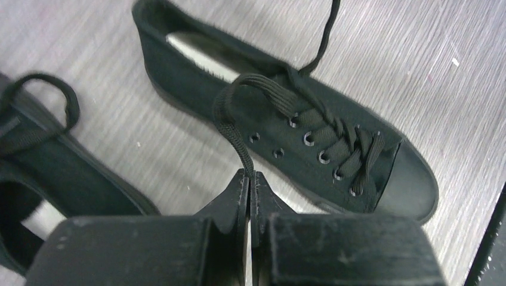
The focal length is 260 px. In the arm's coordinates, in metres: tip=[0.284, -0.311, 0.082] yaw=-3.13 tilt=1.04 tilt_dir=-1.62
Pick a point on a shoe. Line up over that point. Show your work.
Shoe: at (352, 163)
Going straight down, the gripper lands at: (240, 179)
Offset right in the picture ≈ 0.072 m
Offset up in the picture ≈ 0.009 m
Picture right, in the arm's axes = (cos(yaw), sin(yaw)) = (cos(-3.13), sin(-3.13)) = (-1.000, -0.012)
Picture up, in the arm's axes = (-sin(yaw), cos(yaw)) = (0.012, -1.000)
Move = offset right × picture right + offset up × picture up = 0.072 × (-1.000, -0.012) + 0.009 × (0.012, -1.000) = (-0.072, -0.010) m
Target = tip + move = (0.284, -0.311) + (-0.072, -0.010) = (0.212, -0.321) m
Distance to move = √((-0.072)² + (-0.010)²) = 0.073 m
Lined up already (within 0.02 m)? 0.073 ≥ 0.02, so no
